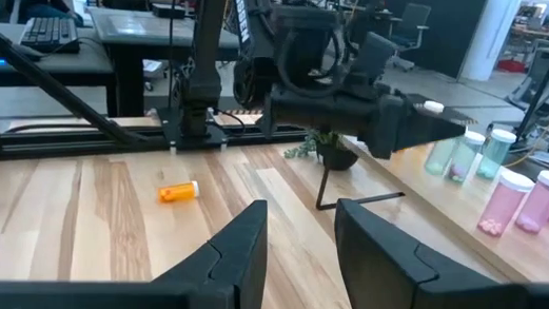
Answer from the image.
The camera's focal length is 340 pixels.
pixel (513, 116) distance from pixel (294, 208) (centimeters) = 453.4
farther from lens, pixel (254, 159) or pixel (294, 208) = pixel (254, 159)
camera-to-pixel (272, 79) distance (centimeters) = 41.5
